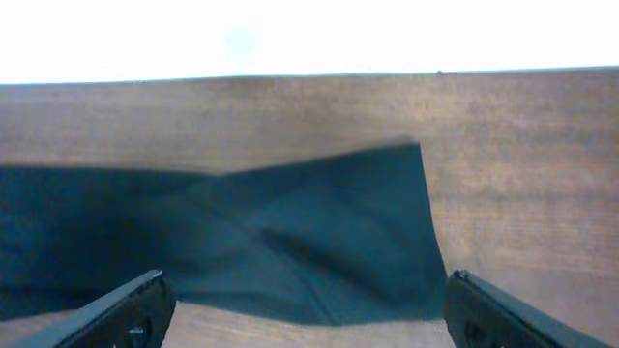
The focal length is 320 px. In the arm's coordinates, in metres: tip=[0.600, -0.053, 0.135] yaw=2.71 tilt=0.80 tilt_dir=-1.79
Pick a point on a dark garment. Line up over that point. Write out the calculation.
Dark garment: pixel (295, 243)
Where the gripper would land: (348, 287)
Error right in the picture ≈ -0.039 m
Error up in the picture ≈ 0.032 m
Picture right, in the arm's axes = (cos(yaw), sin(yaw)) = (cos(2.71), sin(2.71)) = (-0.908, 0.418)
Picture up, in the arm's axes = (-sin(yaw), cos(yaw)) = (-0.418, -0.908)
Move = error right * picture right + error up * picture up = -0.039 * (-0.908, 0.418) + 0.032 * (-0.418, -0.908) = (0.022, -0.045) m
Target = tip + move = (0.600, -0.053) + (0.022, -0.045) = (0.622, -0.098) m
Length of the move = sqrt(0.022^2 + (-0.045)^2) = 0.050 m
Lined up already (within 0.02 m)? 0.050 >= 0.02, so no
